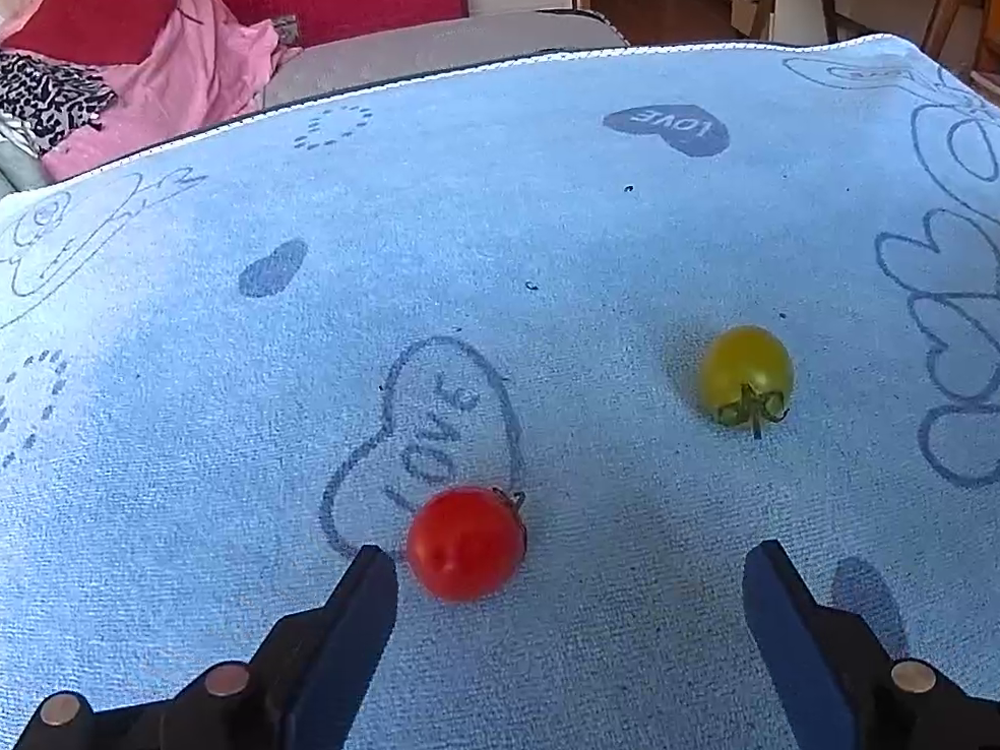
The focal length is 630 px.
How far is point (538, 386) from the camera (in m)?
0.19
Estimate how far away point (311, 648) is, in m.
0.08
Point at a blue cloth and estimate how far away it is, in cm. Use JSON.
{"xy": [200, 368], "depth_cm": 20.3}
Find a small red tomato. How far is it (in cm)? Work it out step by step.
Location: (465, 538)
Opposite edges: (407, 544), (525, 544)
Span in the image = 525 − 407 = 118 px
Real span ≈ 2.7 cm
Depth = focal length × real span / span in the image = 630 × 2.7 / 118 = 14.4 cm
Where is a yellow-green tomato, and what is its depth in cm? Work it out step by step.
Location: (748, 377)
Opposite edges: (702, 363), (791, 392)
Span in the image = √((791 − 702)² + (392 − 363)²) = 94 px
Real span ≈ 2.6 cm
Depth = focal length × real span / span in the image = 630 × 2.6 / 94 = 17.4 cm
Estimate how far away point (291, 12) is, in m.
2.26
